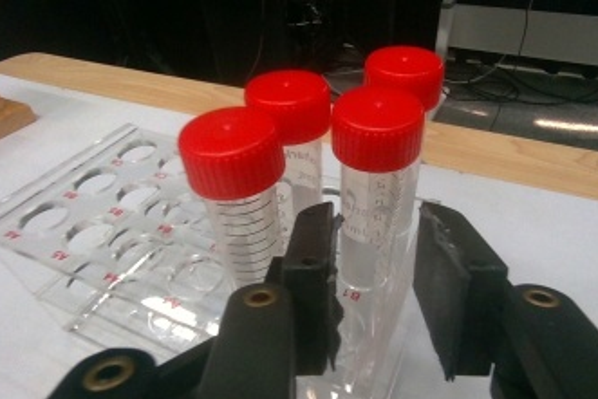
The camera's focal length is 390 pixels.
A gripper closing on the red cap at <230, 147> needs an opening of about 2.0 centimetres.
